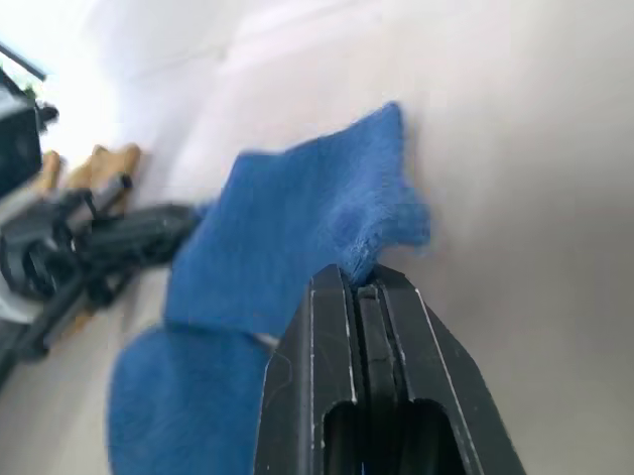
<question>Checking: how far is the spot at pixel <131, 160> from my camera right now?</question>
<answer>Approximately 28.4 centimetres.</answer>
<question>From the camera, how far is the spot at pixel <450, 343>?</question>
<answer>Approximately 6.5 centimetres.</answer>
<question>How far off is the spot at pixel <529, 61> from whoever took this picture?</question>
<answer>Approximately 14.1 centimetres.</answer>
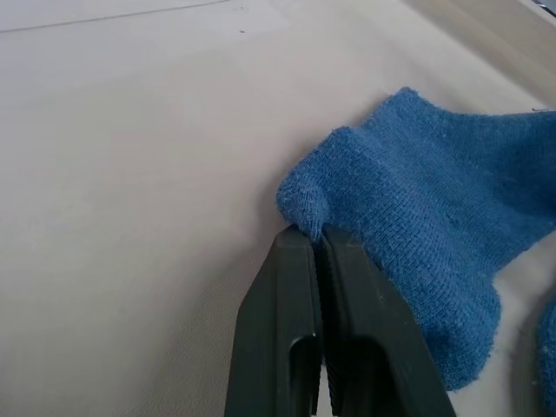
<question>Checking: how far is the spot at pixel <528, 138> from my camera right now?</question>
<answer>Approximately 13.6 centimetres.</answer>
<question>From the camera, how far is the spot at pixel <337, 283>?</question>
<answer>Approximately 6.7 centimetres.</answer>
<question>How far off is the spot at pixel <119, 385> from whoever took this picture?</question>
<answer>Approximately 7.1 centimetres.</answer>
